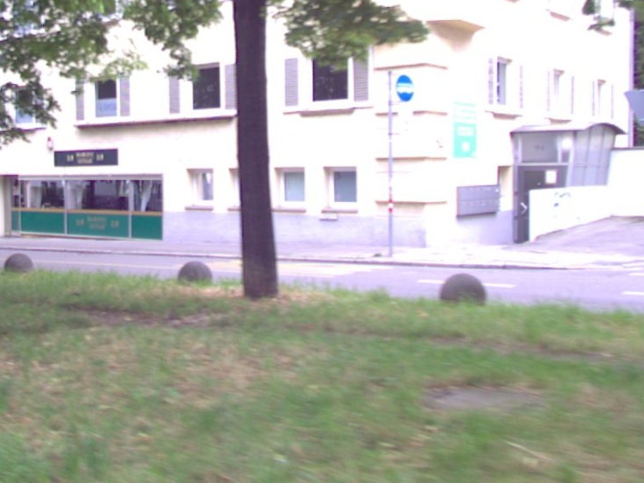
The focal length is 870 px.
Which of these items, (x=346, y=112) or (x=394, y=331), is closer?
(x=394, y=331)

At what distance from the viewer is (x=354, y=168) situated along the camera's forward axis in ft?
69.6

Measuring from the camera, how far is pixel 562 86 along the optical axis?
27316 mm

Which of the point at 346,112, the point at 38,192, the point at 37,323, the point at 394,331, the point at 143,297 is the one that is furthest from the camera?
the point at 38,192

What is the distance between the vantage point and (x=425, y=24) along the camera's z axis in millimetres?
7184

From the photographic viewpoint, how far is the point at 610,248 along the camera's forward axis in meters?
19.3

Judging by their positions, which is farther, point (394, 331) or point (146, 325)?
point (146, 325)

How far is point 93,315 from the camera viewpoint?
874cm

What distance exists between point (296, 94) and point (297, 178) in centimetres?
208

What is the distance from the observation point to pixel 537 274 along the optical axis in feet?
50.7

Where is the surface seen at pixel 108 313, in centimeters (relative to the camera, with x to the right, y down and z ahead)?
(-220, 73, 886)

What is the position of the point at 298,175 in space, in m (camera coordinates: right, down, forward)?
(-0.63, -1.65, 22.26)

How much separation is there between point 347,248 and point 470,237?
326cm

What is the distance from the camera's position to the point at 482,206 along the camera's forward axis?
22.2 m

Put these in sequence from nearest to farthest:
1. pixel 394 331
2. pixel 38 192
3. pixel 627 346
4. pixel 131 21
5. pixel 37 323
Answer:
pixel 627 346
pixel 394 331
pixel 37 323
pixel 131 21
pixel 38 192

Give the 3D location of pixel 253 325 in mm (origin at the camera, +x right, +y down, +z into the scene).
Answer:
(-626, 732, 7849)

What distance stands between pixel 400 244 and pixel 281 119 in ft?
14.5

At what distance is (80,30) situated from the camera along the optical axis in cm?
993

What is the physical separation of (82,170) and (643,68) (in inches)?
942

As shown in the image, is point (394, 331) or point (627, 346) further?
point (394, 331)

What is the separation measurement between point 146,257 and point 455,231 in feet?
24.5

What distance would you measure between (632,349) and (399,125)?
12.2 meters

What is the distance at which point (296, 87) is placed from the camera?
21.5 meters
